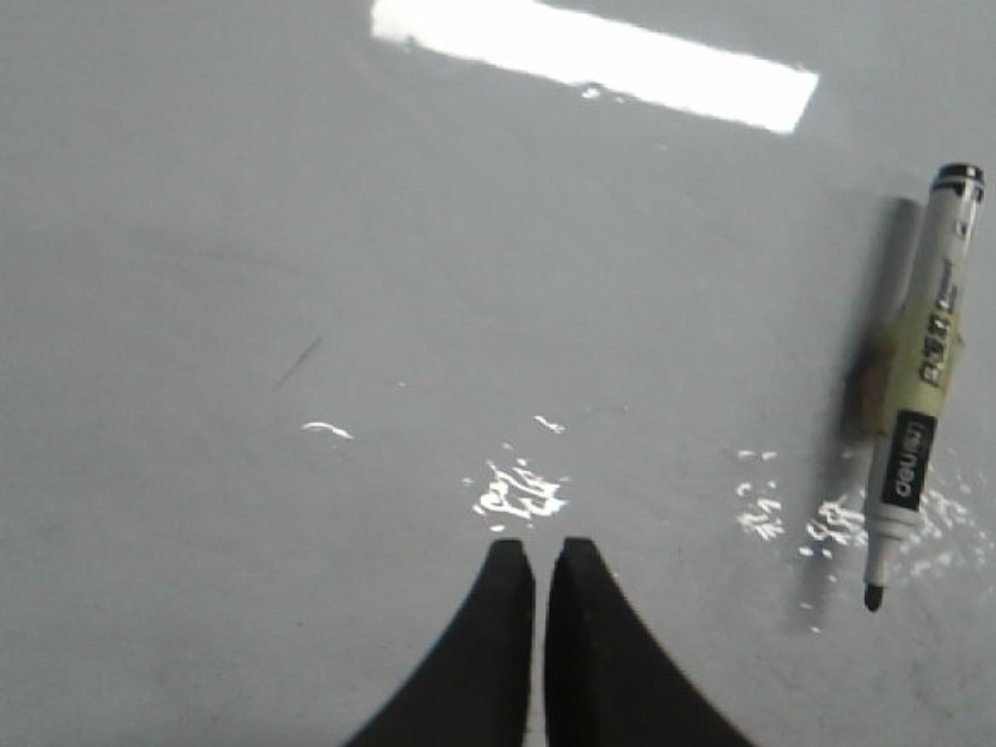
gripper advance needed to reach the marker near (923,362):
5 inches
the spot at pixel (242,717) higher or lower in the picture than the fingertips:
lower
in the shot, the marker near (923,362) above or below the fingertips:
above
